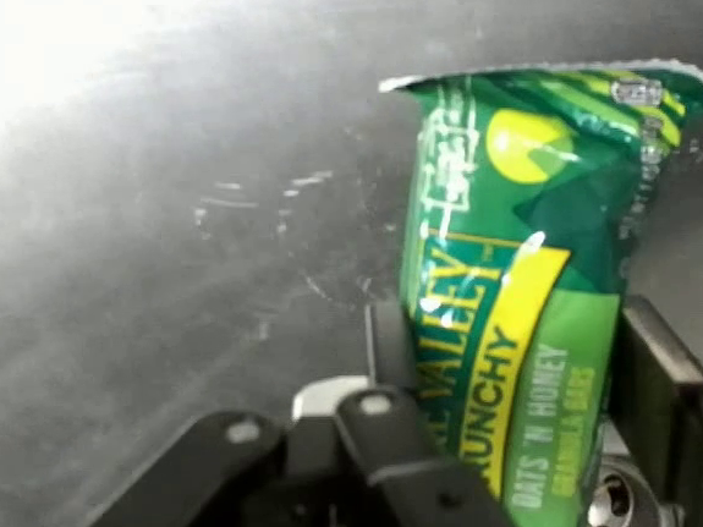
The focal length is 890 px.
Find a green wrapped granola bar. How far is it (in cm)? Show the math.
Location: (520, 195)
Endpoints: (550, 67), (589, 502)
Size in the image = sqrt((589 - 550)**2 + (502 - 67)**2) = 437 px
True size ~ 7.6 cm
Depth = focal length * true size / size in the image = 890 * 7.6 / 437 = 15.5 cm
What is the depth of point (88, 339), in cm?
23.2
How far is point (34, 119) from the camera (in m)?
0.21
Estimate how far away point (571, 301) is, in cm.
15.0
